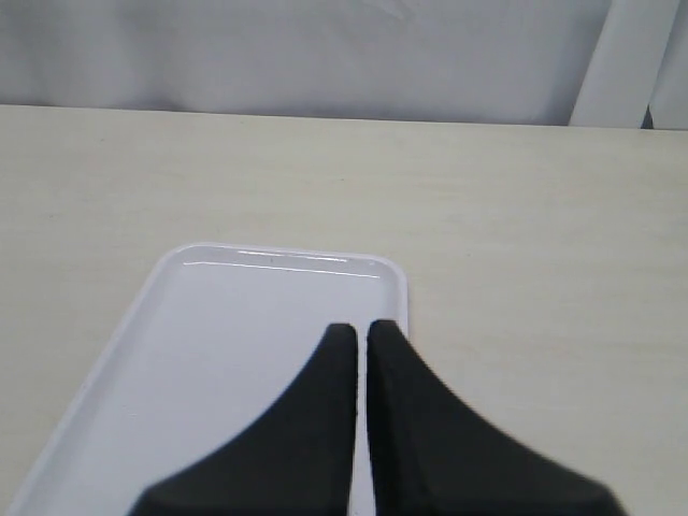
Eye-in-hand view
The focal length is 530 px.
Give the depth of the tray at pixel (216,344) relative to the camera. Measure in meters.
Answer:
Looks like 0.346 m.
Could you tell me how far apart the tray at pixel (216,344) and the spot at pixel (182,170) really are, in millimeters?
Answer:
It comes to 257 mm.
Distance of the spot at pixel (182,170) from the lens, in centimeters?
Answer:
Roughly 54.6 cm.
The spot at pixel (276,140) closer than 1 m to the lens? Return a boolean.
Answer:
True
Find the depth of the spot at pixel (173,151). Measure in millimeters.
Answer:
Its depth is about 586 mm.
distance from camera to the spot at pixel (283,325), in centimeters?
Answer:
That's 36.2 cm.
